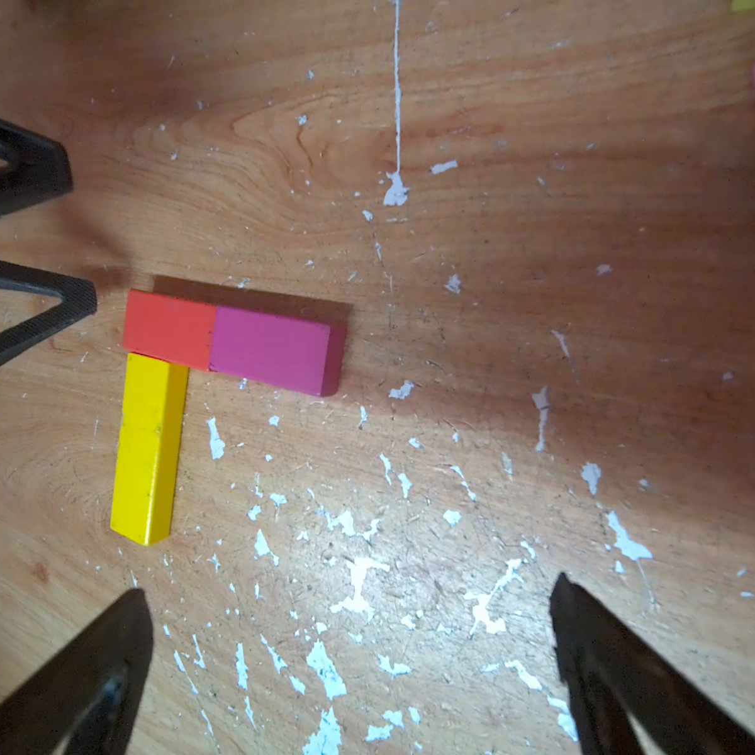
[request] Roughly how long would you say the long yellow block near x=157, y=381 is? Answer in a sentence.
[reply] The maximum extent of the long yellow block near x=157, y=381 is roughly 3.5 inches.
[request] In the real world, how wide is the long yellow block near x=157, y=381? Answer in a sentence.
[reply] The long yellow block near x=157, y=381 measures 1.3 inches across.
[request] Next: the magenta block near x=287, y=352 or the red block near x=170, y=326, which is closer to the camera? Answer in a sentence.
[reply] Checking the magenta block near x=287, y=352 against the red block near x=170, y=326, the one with less depth is the magenta block.
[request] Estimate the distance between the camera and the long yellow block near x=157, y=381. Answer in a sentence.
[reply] The image puts the long yellow block near x=157, y=381 at a depth of 8.6 inches.
